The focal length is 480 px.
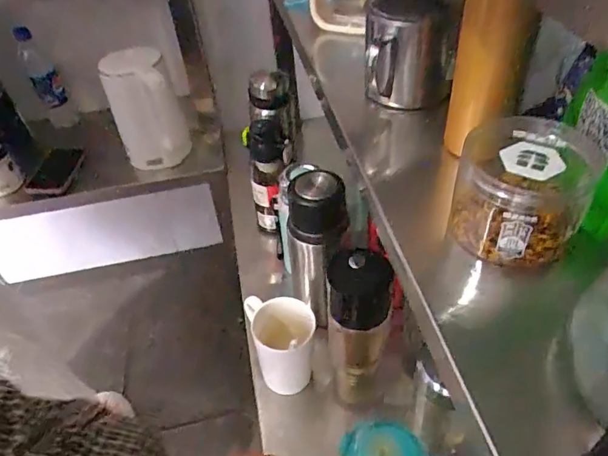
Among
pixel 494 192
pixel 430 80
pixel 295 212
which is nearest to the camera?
pixel 494 192

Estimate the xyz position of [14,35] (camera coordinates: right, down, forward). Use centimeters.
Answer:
(-59.7, -39.8, 99.0)

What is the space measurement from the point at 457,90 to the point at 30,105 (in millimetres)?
993

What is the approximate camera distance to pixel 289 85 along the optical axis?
968 millimetres

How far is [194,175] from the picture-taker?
38.27 inches

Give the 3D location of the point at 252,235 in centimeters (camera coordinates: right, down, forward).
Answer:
(-11.8, 1.7, 110.0)

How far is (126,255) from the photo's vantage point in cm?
144.7

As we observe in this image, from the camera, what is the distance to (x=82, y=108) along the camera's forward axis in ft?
3.65

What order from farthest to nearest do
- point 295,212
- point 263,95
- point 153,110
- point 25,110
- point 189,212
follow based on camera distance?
1. point 189,212
2. point 25,110
3. point 153,110
4. point 263,95
5. point 295,212

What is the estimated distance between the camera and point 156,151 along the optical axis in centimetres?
95.4

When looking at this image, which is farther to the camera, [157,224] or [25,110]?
[157,224]

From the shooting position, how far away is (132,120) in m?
0.93

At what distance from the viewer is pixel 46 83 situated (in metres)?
1.06

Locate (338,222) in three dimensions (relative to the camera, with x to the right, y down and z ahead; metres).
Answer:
(0.041, -0.007, 0.572)

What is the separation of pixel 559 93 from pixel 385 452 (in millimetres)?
334

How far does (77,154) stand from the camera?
1148 mm

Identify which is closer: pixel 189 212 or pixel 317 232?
pixel 317 232

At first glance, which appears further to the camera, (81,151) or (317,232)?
(81,151)

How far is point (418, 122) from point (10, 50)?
0.94 meters

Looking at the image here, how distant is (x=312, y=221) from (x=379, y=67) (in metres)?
0.21

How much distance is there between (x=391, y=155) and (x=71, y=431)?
400 mm

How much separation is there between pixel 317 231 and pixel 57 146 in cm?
82.8

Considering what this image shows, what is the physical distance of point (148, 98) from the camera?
2.898 feet
